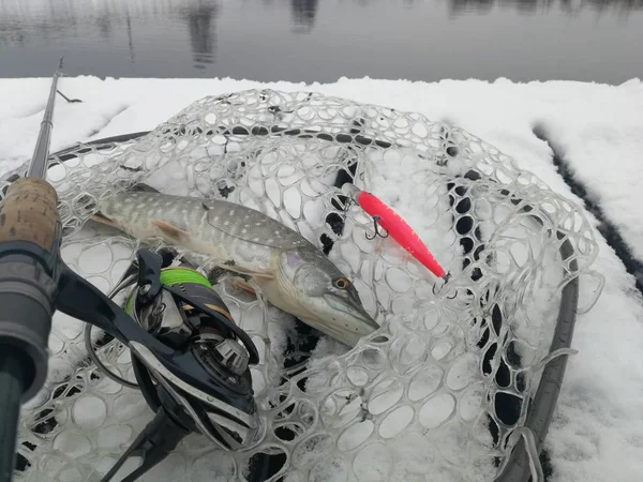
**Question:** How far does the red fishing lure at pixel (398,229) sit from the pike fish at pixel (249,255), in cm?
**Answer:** About 12.7 centimeters.

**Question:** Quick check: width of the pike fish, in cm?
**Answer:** About 5.4 centimeters.

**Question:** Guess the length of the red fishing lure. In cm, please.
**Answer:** About 11.1 centimeters.

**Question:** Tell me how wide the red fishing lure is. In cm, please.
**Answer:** About 1.7 centimeters.

